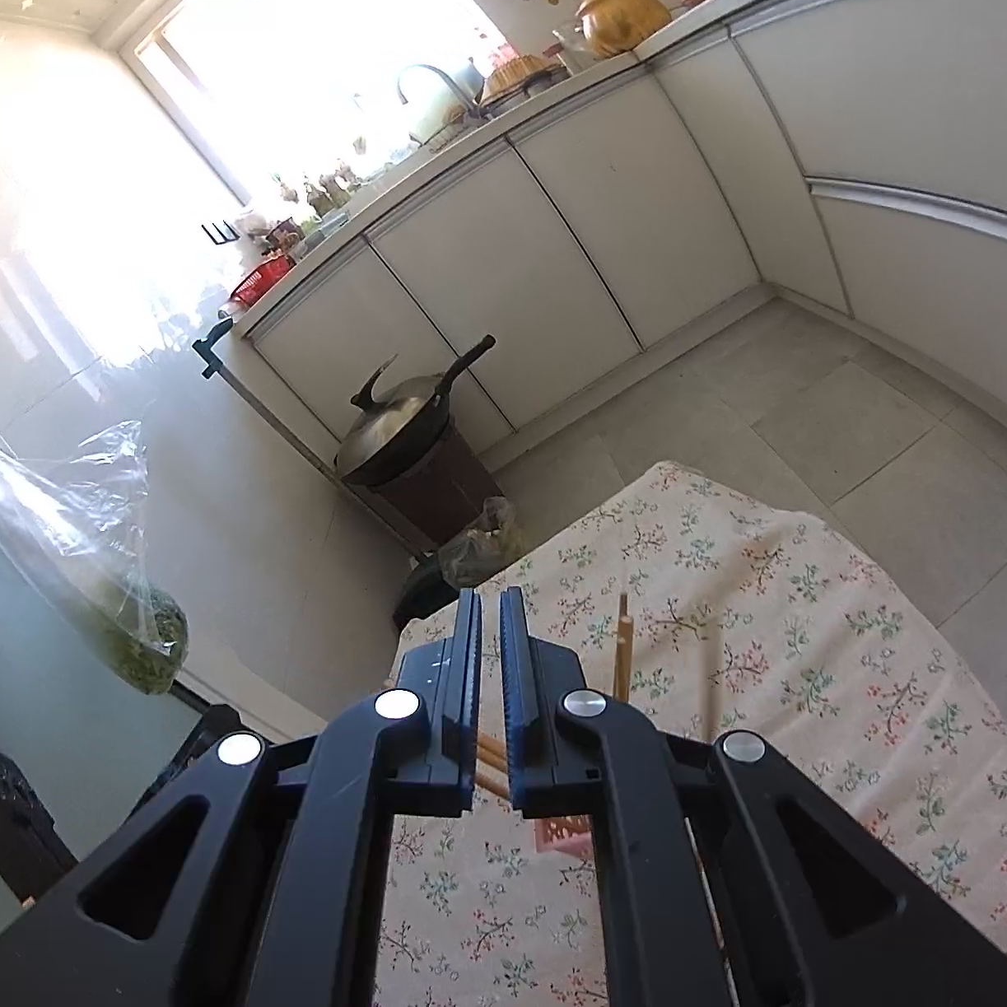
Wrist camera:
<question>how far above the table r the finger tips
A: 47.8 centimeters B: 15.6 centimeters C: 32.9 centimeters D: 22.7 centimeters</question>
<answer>C</answer>
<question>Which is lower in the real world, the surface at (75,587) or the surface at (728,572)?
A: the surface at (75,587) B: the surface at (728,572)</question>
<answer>B</answer>
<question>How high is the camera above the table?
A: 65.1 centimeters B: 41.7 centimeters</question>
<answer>B</answer>
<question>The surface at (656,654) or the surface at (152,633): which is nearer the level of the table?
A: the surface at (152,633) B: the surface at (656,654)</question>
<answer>B</answer>
